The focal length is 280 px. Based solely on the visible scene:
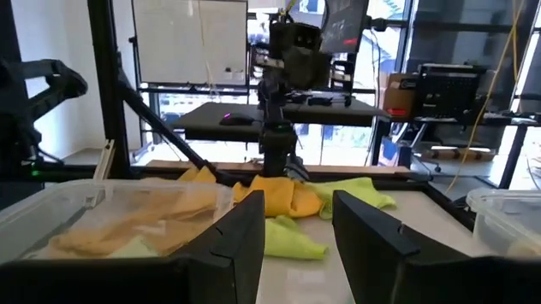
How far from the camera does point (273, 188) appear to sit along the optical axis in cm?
56.9

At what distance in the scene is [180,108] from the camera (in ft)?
11.312

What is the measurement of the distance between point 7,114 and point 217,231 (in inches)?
30.46

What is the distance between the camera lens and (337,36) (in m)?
1.131

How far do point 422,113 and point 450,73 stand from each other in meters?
0.341

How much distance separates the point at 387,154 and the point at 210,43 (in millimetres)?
2308

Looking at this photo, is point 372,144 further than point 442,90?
Yes

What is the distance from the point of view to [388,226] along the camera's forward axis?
0.073 m

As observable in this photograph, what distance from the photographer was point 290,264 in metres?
0.404

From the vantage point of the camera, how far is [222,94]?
3362 millimetres

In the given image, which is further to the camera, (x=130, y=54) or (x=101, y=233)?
(x=130, y=54)

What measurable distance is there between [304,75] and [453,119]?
2.252 metres

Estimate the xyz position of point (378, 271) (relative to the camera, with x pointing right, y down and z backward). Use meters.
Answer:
(0.027, 0.030, -0.068)

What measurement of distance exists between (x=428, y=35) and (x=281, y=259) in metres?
3.891

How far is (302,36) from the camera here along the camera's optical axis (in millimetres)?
461

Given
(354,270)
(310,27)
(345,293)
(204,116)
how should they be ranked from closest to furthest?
(354,270)
(345,293)
(310,27)
(204,116)

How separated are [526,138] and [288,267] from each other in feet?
11.439

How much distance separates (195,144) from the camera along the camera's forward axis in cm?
106.6

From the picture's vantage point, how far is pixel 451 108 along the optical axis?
6.985ft

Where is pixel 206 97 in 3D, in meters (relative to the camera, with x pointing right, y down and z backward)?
(-0.781, -0.666, -3.411)

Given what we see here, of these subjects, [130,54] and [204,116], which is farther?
[130,54]

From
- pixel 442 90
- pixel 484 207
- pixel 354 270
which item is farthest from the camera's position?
pixel 442 90

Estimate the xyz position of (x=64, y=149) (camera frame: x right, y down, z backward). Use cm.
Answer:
(-216.7, -2.2, -292.0)
